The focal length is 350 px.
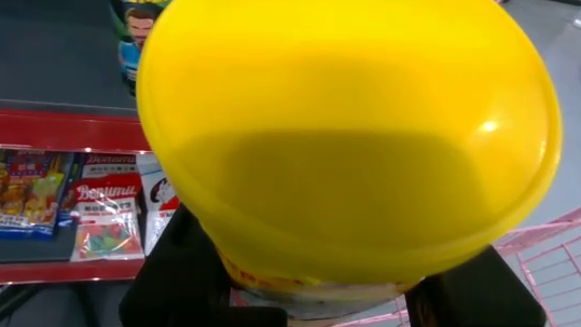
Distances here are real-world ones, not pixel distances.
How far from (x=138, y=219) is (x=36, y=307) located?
49.8cm

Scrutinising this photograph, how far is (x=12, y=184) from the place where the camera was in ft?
2.154

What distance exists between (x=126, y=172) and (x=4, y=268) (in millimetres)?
262

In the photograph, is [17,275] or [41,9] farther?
[17,275]

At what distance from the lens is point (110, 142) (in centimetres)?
36.6

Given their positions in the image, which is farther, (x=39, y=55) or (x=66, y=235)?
(x=66, y=235)

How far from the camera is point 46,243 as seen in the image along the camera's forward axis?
2.128 ft

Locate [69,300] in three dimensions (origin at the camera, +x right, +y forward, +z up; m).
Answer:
(-0.595, 0.941, -0.369)

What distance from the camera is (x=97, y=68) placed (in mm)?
386

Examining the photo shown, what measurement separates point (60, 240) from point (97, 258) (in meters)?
0.079

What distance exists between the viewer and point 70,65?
38.1 cm

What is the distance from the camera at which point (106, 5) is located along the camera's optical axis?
0.458 metres

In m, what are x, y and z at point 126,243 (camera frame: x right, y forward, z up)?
(-0.318, 0.679, -0.155)

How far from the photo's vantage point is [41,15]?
420mm

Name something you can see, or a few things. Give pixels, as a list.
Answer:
- yellow lid [347,111]
- pink wire cart [573,273]

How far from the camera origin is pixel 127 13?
0.937 feet

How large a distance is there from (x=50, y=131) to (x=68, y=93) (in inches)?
1.69

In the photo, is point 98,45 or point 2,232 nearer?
point 98,45
